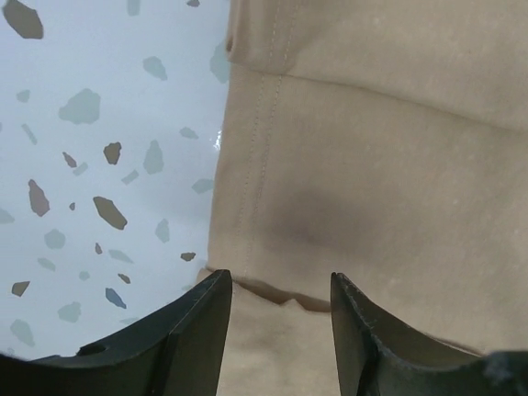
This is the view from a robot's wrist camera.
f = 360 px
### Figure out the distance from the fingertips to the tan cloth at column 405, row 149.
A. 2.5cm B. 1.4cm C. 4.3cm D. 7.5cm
D

